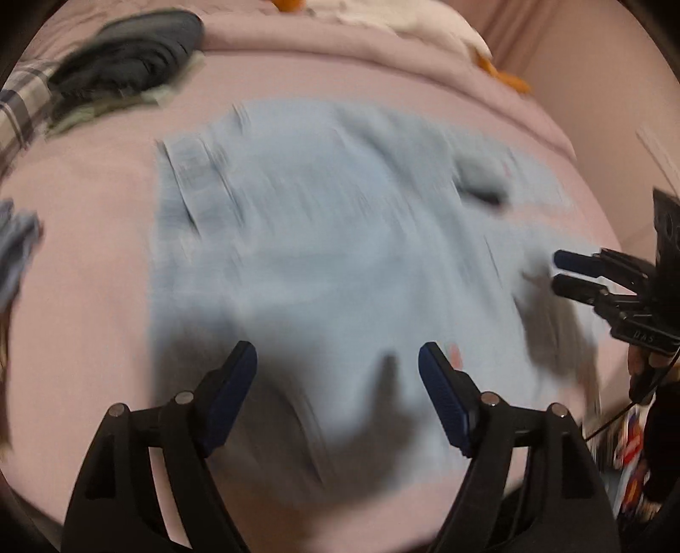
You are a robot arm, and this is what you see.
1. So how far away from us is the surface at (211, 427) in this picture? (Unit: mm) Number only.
61
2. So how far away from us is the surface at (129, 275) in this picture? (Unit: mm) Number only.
117
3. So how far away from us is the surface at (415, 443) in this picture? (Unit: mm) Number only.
116
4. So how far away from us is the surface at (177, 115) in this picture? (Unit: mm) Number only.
192
